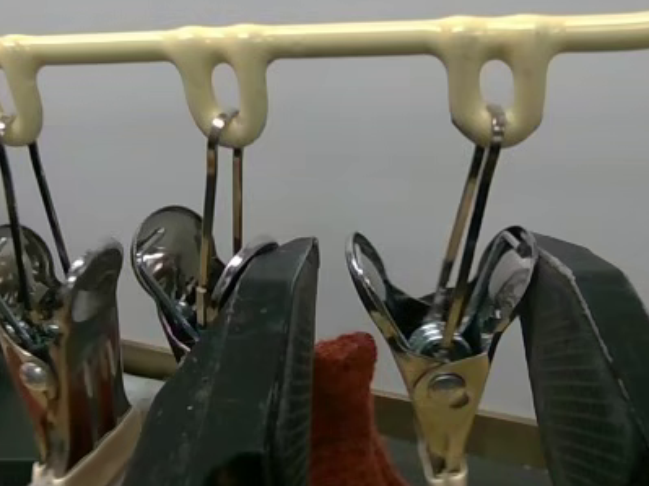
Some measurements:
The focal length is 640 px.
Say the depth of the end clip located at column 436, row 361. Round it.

10 cm

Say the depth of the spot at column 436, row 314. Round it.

10 cm

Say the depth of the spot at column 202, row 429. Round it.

6 cm

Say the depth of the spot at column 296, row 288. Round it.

8 cm

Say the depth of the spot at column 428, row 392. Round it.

11 cm

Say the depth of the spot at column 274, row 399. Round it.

7 cm

